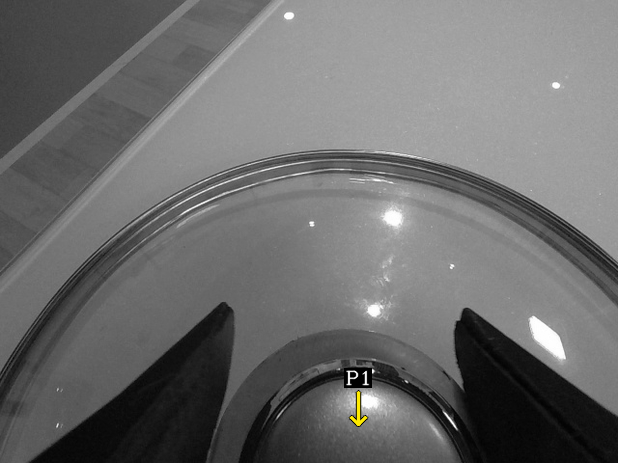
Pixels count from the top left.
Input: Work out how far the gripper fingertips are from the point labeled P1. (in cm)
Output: 3.5 centimeters
